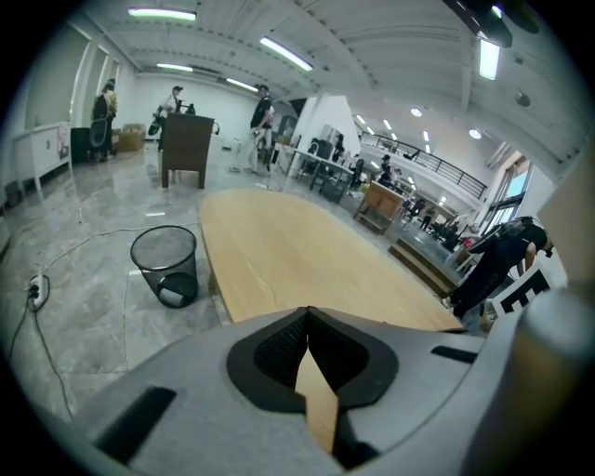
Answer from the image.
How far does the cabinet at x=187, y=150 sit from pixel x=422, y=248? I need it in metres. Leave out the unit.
3.44
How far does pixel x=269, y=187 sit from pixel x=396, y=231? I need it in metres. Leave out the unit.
2.36
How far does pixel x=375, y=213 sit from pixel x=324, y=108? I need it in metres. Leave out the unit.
3.44
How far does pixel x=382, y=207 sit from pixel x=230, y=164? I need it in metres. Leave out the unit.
3.21
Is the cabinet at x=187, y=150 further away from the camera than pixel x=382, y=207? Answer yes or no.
no
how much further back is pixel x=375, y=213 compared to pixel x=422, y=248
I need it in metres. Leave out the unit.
0.50
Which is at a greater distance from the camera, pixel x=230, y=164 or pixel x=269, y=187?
pixel x=230, y=164
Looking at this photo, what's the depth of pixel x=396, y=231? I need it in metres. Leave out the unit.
2.27
